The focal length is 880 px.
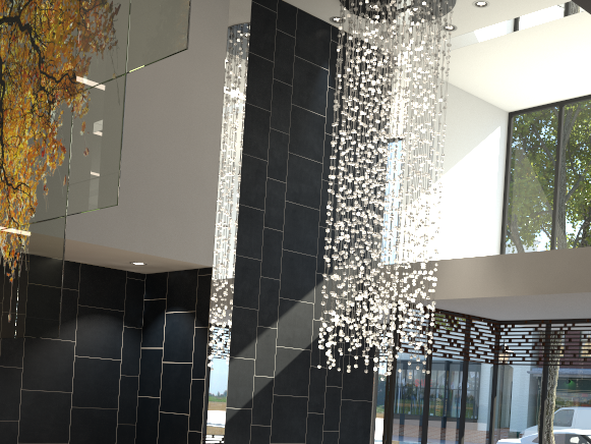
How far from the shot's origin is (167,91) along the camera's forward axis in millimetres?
9438

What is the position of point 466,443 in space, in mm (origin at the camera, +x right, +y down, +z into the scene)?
(2458, 3153, 12214)

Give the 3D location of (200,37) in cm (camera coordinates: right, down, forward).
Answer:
(-97, -187, 981)

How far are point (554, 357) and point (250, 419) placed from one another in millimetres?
4772

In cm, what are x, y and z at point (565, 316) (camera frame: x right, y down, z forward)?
(366, 125, 1169)

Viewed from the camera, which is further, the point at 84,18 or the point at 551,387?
the point at 551,387

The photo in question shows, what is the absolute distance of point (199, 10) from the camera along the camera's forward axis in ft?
32.3

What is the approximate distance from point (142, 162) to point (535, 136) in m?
6.45

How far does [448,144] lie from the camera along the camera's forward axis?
1250 centimetres

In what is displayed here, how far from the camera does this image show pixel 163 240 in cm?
918

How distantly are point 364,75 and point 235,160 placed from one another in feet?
8.01

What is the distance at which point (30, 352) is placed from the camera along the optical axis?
372 inches

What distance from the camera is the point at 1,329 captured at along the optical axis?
15.1ft

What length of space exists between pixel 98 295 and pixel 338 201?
289cm

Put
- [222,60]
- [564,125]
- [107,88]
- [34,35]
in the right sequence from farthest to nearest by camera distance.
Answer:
1. [564,125]
2. [222,60]
3. [34,35]
4. [107,88]

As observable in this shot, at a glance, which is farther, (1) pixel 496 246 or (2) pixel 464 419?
(1) pixel 496 246

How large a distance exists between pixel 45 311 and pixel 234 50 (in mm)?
6260

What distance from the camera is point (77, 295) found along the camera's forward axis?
32.5 feet

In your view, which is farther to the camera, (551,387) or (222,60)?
(551,387)

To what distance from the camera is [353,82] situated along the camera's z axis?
1062 cm

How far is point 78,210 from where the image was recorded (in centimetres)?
417

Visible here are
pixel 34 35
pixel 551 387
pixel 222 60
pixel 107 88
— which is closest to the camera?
pixel 107 88

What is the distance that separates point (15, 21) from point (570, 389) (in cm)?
922
